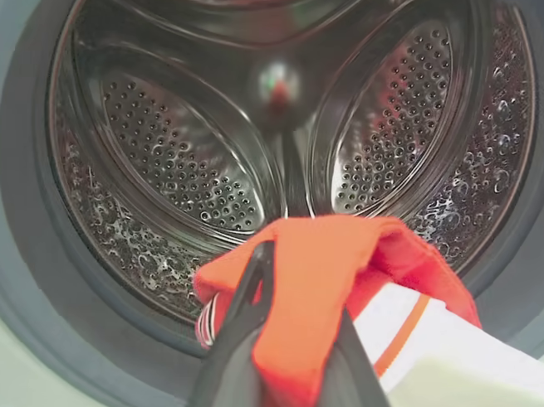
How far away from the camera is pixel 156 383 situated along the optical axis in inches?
9.31

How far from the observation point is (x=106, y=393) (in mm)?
227

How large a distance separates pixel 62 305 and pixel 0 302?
0.03 metres

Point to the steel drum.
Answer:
(281,81)

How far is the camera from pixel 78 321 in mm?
212

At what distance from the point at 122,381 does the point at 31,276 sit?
0.08 m

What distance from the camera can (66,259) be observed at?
0.707 feet

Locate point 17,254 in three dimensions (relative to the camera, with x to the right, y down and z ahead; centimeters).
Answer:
(-11.1, 2.3, 18.0)

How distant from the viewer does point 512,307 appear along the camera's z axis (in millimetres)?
223

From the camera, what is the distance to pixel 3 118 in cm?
15.3

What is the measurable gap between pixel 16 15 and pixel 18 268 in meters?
0.11

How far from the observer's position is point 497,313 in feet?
0.76

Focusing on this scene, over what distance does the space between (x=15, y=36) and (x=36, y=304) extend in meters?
0.12

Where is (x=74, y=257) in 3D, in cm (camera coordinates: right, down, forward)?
(-11.0, 3.0, 23.0)

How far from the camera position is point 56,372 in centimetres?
21.5
